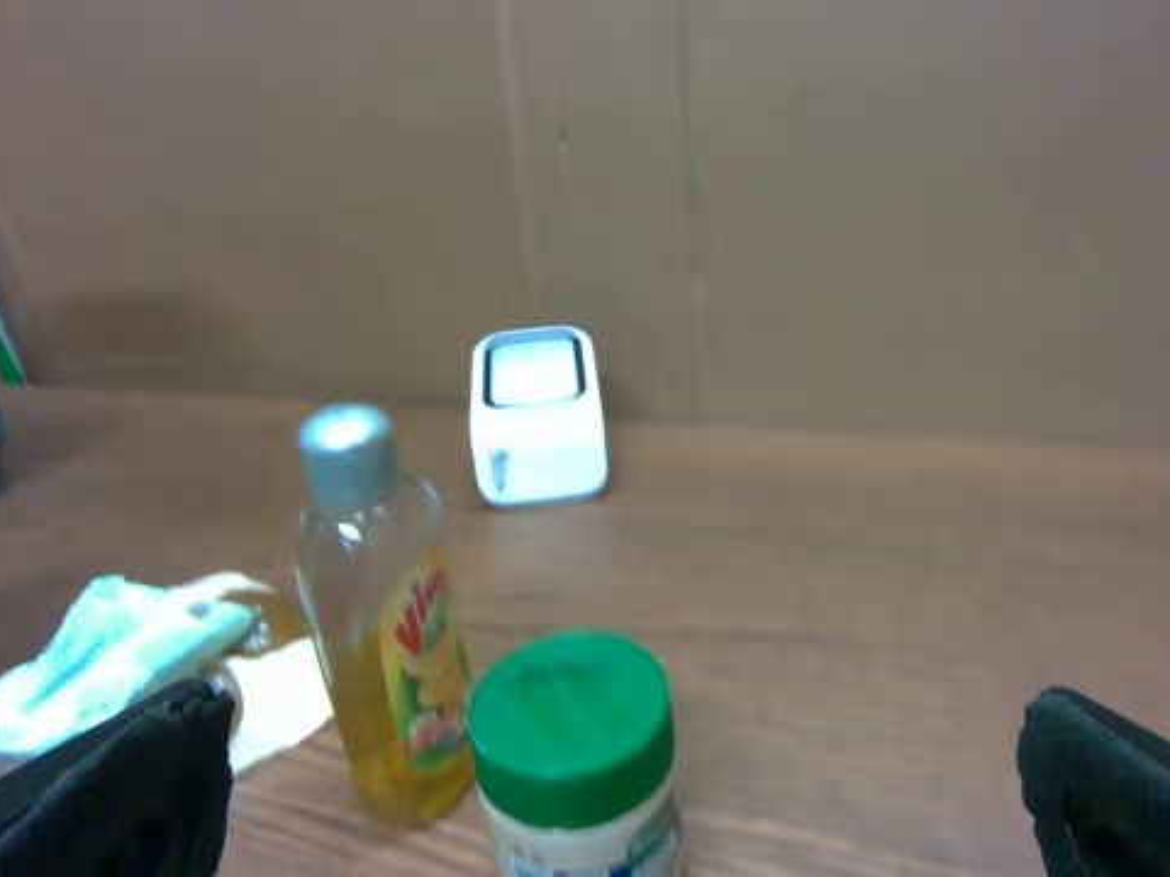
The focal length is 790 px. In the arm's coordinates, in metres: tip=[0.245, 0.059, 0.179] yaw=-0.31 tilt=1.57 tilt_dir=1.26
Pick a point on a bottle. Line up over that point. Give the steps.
Bottle: pixel (371, 551)
Going straight down, the gripper lands: below the image
Gap right in the image ≈ -0.099 m
Gap up in the image ≈ 0.159 m
Image right, in the arm's axes = (cos(yaw), sin(yaw)) = (cos(-0.31), sin(-0.31)) = (0.952, -0.305)
Image up, in the arm's axes = (-sin(yaw), cos(yaw)) = (0.305, 0.952)
Move = gap right * image right + gap up * image up = -0.099 * (0.952, -0.305) + 0.159 * (0.305, 0.952) = (-0.046, 0.182) m
Target = tip + move = (0.245, 0.059) + (-0.046, 0.182) = (0.199, 0.241) m
Distance to move = sqrt((-0.046)^2 + 0.182^2) = 0.188 m
Lined up to begin with (within 0.02 m)? 0.188 >= 0.02, so no
